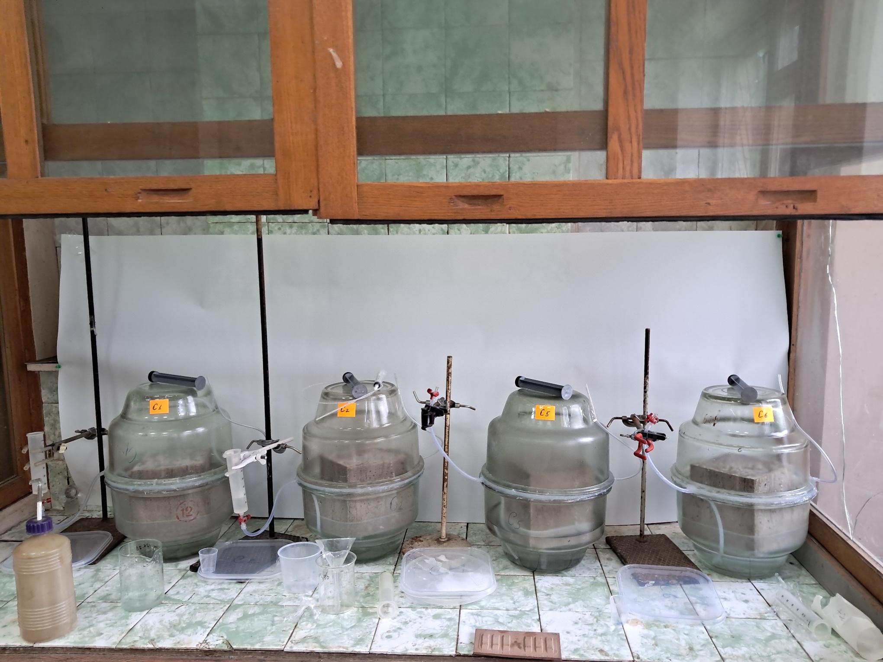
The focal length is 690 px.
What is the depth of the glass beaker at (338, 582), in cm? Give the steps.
Edges: (322, 555), (325, 613)
Physical size ≈ 11.3 cm
Size in the image = √((325 − 322)² + (613 − 555)²) = 58 px
Depth = focal length × physical size / size in the image = 690 × 11.3 / 58 = 134.4 cm
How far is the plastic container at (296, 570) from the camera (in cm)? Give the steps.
Edges: (299, 542), (299, 593)
Physical size ≈ 10.6 cm
Size in the image = 593 − 542 = 51 px
Depth = focal length × physical size / size in the image = 690 × 10.6 / 51 = 143.4 cm
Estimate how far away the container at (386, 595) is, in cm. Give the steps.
Edges: (387, 571), (387, 618)
Physical size ≈ 9.4 cm
Size in the image = 618 − 571 = 47 px
Depth = focal length × physical size / size in the image = 690 × 9.4 / 47 = 138.0 cm
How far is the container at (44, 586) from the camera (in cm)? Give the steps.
Edges: (37, 516), (49, 640)
Physical size ≈ 22.9 cm
Size in the image = √((49 − 37)² + (640 − 516)²) = 125 px
Depth = focal length × physical size / size in the image = 690 × 22.9 / 125 = 126.4 cm
